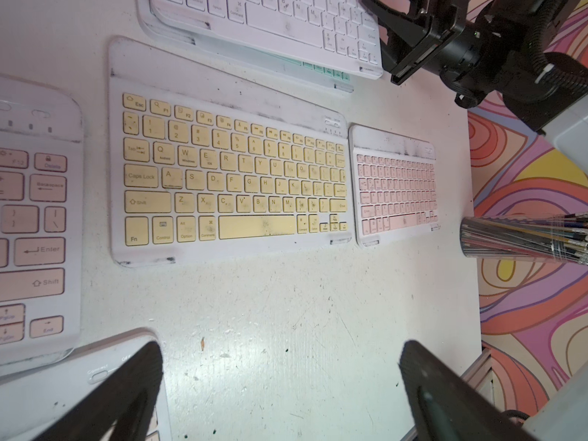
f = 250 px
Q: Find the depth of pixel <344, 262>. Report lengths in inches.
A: About 12.1 in.
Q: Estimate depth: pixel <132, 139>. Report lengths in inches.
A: About 6.5 in.
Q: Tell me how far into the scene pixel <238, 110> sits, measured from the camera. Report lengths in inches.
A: About 8.6 in.
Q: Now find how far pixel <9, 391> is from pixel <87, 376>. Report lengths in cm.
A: About 3.4 cm.
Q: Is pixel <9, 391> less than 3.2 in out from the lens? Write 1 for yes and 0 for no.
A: 0
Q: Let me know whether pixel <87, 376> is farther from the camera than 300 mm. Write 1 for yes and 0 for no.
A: 0
